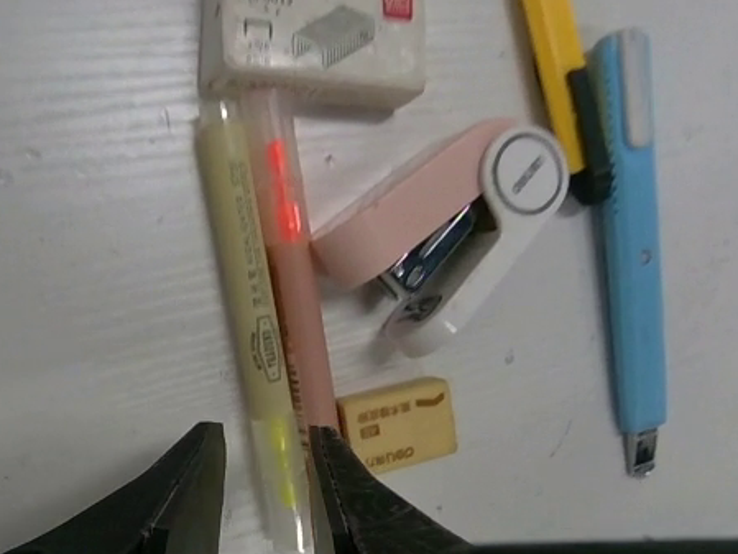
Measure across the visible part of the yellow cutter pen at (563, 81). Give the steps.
Actual size ≈ 1.3 cm
Edges: (541, 87), (588, 75)
Size in the image = sqrt((588 - 541)^2 + (87 - 75)^2) = 49 px
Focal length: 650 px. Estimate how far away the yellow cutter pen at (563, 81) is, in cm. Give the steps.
Depth = focal length * actual size / size in the image = 650 * 1.3 / 49 = 17.2 cm
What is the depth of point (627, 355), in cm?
20.5
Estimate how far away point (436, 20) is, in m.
0.181
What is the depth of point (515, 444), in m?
0.202
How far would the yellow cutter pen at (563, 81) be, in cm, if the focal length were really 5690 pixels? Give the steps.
Depth = focal length * actual size / size in the image = 5690 * 1.3 / 49 = 151.0 cm
